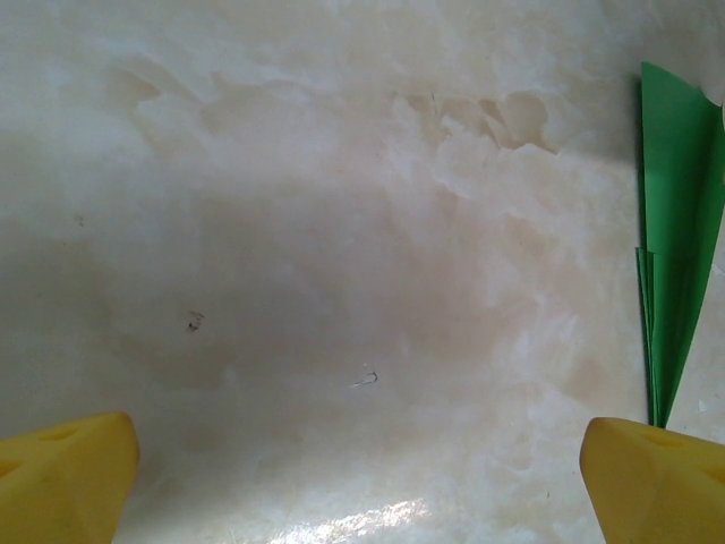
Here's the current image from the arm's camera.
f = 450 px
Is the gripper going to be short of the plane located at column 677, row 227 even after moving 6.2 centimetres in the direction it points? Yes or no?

Yes.

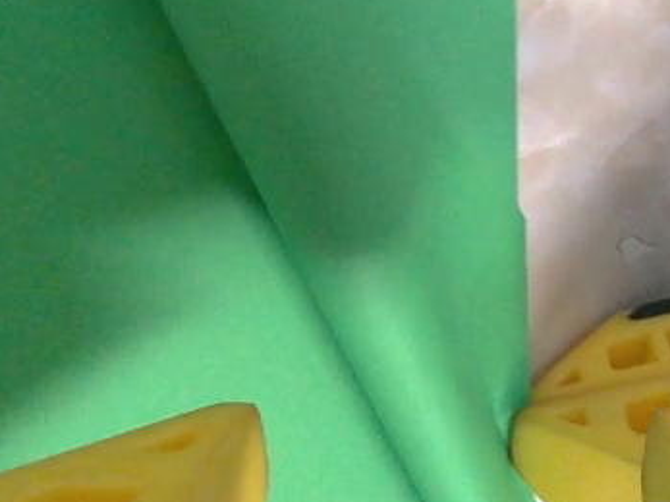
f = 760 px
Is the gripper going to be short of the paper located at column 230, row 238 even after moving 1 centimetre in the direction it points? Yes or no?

Yes.

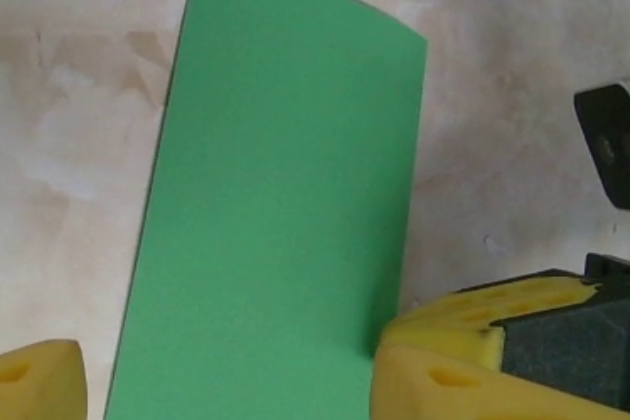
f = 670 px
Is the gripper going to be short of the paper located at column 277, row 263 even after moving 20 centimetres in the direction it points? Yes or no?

No.

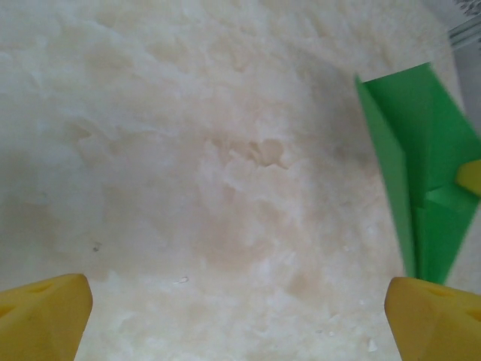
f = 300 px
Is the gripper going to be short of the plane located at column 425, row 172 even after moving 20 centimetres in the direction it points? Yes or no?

No.

